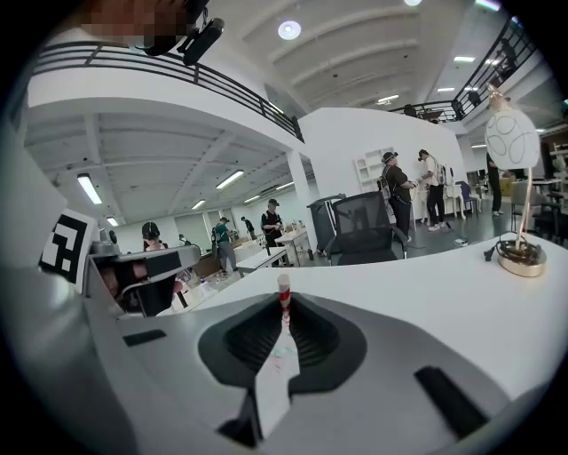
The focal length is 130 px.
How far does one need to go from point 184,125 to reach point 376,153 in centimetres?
391.9

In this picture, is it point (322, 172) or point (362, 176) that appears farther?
point (322, 172)

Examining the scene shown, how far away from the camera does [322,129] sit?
127.02 inches

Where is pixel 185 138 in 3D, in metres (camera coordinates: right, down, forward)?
(-1.684, -1.481, 1.684)

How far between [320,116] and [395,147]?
2.192 metres

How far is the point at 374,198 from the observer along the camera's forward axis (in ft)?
3.554

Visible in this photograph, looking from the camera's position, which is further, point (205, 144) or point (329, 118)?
point (329, 118)

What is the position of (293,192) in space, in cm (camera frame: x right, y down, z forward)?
(33.7, -170.6, 653.1)

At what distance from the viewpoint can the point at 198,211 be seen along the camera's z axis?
5.589 m

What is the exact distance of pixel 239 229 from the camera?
267.81 inches

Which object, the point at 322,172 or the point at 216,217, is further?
the point at 216,217

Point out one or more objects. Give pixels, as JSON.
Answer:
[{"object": "straw", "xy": [284, 294]}]

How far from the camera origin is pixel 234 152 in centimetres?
273.0

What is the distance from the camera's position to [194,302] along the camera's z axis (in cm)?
101.3

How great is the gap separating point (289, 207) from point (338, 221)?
18.540ft

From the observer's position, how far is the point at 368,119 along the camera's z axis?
2545 mm

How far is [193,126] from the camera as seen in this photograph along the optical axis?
4.994ft

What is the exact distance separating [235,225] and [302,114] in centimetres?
614.7
